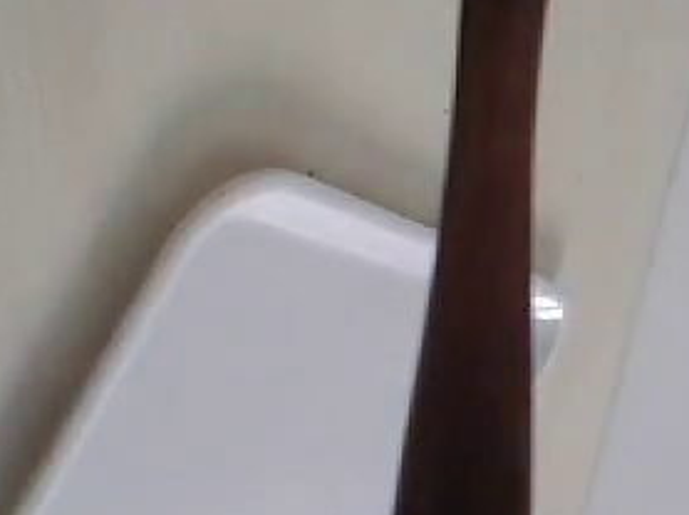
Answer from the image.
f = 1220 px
Along the camera's viewing axis, the spot at pixel 546,100 is 421 millimeters out.
Along the camera's viewing axis, the spot at pixel 603,256 is 530 millimeters out.
Along the camera's viewing axis, the spot at pixel 50,55 is 258 millimeters out.
